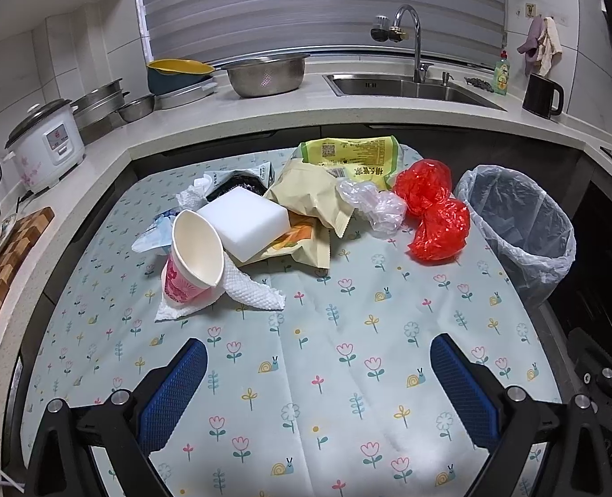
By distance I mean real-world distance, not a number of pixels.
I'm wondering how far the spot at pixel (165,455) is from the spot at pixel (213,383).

0.092 m.

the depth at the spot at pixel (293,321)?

0.270 m.

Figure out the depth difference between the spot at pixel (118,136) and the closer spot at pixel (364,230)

0.353 m.

